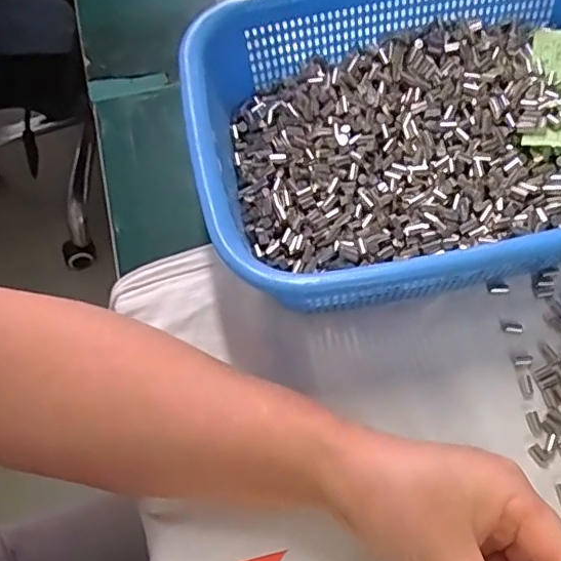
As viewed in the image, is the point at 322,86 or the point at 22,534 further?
the point at 22,534

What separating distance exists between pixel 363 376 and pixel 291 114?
0.553 feet

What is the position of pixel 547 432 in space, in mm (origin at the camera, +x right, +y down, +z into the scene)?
(146, 83, 294)

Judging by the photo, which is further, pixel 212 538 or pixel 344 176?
pixel 344 176

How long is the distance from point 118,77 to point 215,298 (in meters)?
0.206

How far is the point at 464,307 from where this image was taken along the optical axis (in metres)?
0.335

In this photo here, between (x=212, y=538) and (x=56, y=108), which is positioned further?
(x=56, y=108)

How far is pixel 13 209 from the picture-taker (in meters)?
1.478

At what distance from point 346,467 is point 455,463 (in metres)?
0.048

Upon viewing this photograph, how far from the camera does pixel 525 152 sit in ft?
1.120

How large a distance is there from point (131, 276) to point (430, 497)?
22.1cm

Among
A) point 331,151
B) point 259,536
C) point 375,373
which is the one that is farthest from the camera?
point 331,151

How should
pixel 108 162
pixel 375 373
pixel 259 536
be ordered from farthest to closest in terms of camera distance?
1. pixel 108 162
2. pixel 375 373
3. pixel 259 536

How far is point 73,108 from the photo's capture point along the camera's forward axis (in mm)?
1032

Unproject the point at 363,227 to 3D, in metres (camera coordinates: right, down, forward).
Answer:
(0.050, -0.030, 0.338)

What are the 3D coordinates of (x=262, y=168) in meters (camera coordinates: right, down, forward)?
(-0.009, -0.066, 0.358)

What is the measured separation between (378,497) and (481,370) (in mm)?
115

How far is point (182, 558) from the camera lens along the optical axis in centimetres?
28.8

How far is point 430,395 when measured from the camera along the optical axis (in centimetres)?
31.3

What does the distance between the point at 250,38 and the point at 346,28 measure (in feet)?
0.203

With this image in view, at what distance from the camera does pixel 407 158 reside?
14.11 inches

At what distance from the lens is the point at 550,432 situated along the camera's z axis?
0.293 meters

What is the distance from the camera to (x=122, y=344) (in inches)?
11.18
